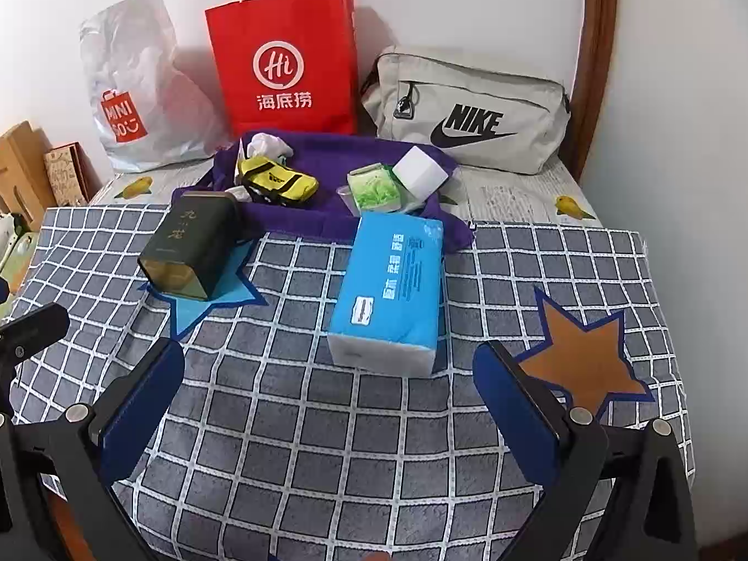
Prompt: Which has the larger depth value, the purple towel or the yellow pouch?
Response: In terms of distance to the camera, between the purple towel and the yellow pouch the larger belongs to the purple towel.

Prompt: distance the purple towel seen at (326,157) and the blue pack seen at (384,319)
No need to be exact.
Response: The real-world distance between the purple towel seen at (326,157) and the blue pack seen at (384,319) is approximately 14 inches.

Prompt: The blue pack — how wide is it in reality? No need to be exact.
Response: The true width of the blue pack is 3 inches.

